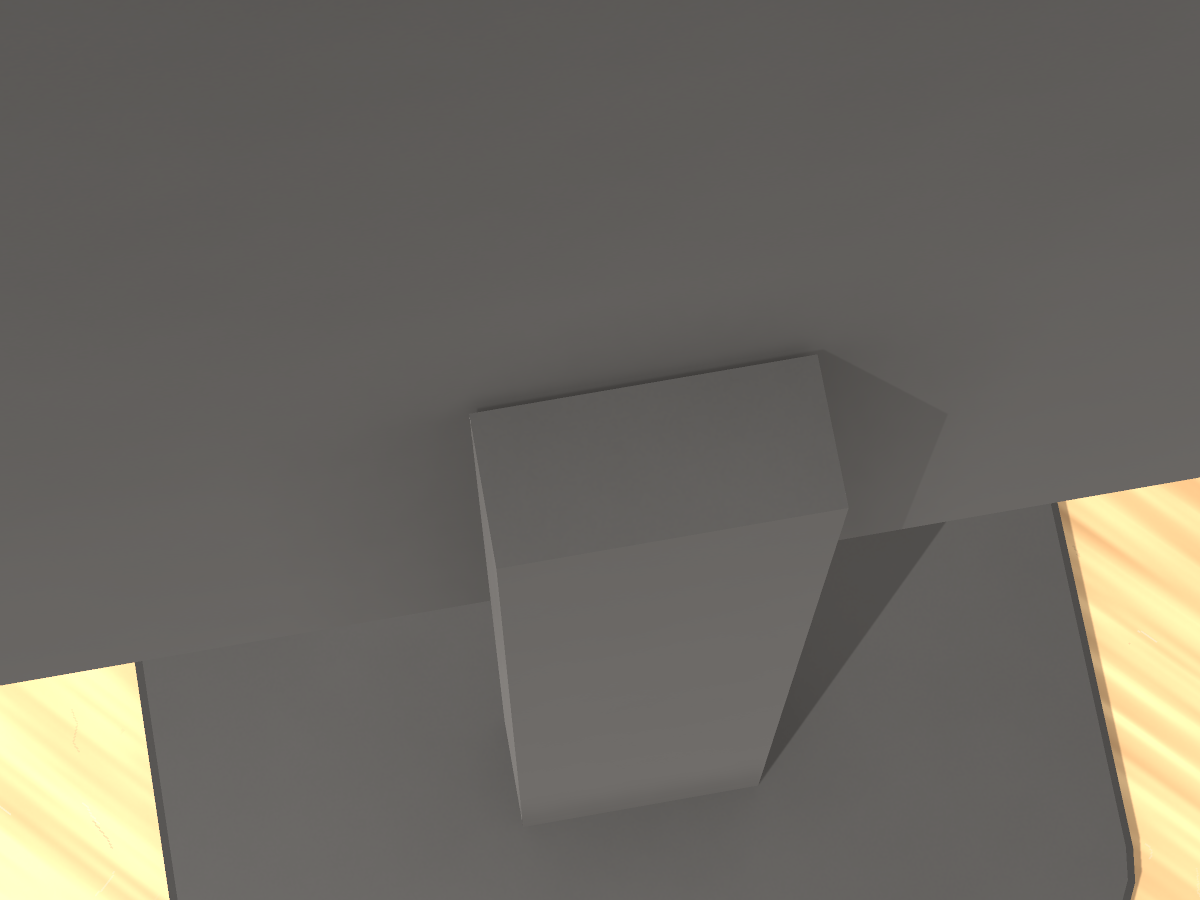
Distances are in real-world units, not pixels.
Can you measure point (1055,539) to point (377,813)?
=> 17.1 cm
Along the viewing direction, how far away is point (387,626)?
=> 79.4 cm
Is point (1055,539) farther from the camera than point (412,511), or is it the other way around?
=> point (1055,539)
Depth estimate for point (377,813), please.
=> 78.3 cm
Along the viewing direction, how far away is point (562,805)?
=> 76.2 cm
